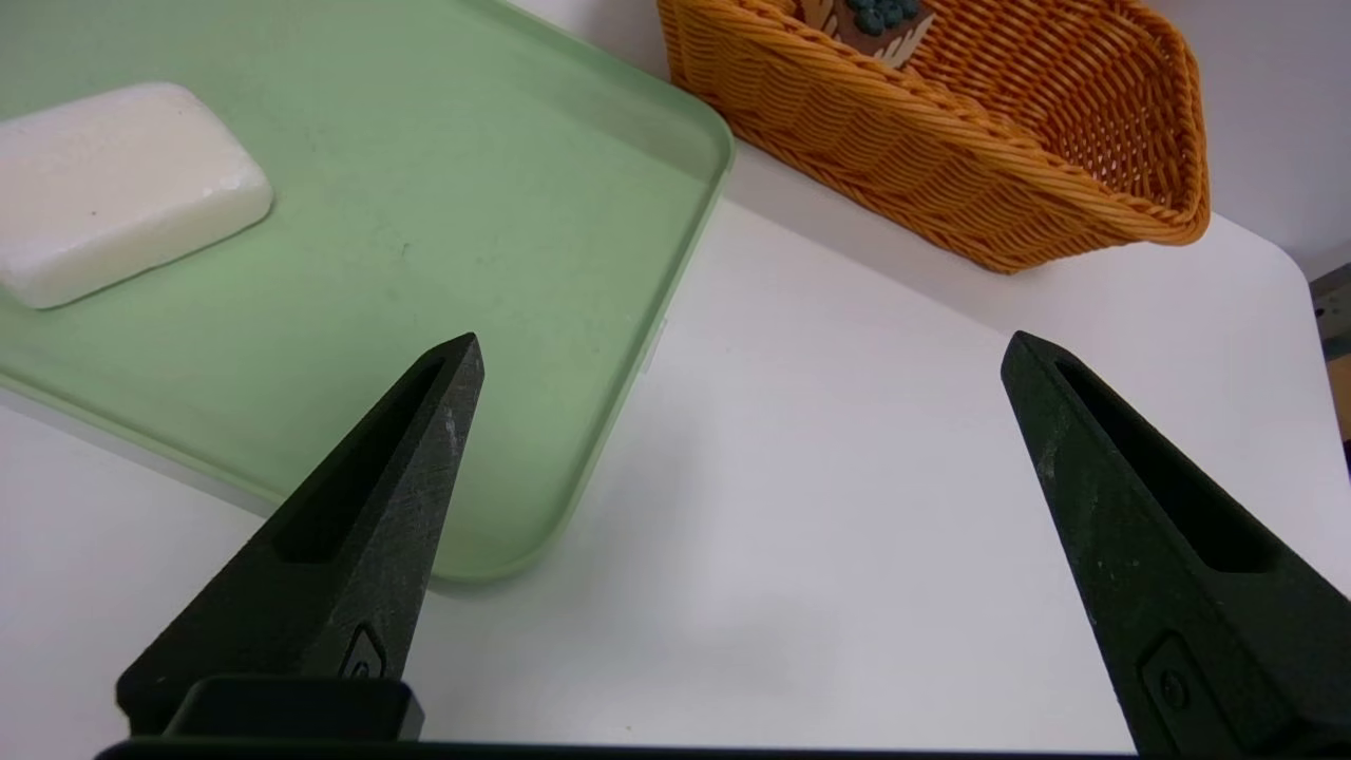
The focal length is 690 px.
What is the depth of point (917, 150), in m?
0.317
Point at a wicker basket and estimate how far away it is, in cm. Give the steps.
Pixel: (949, 159)
Opposite edges: (740, 137), (1206, 137)
Apparent size = 1206 - 740 = 466 px
True size ≈ 23.1 cm
Distance = focal length * true size / apparent size = 690 * 23.1 / 466 = 34.2 cm
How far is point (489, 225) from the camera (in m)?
0.299
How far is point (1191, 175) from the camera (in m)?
0.319
